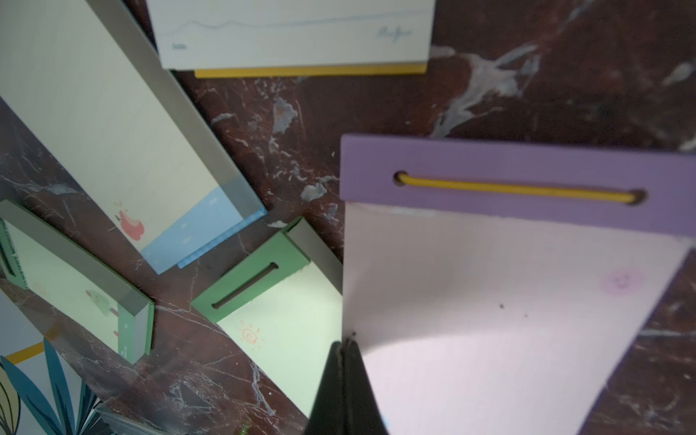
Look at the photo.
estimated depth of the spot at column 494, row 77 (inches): 2.9
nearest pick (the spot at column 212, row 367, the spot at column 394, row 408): spot at column 394, row 408
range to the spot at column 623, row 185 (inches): 2.3
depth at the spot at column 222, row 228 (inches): 4.5
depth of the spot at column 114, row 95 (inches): 4.0
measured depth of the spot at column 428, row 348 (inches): 4.0
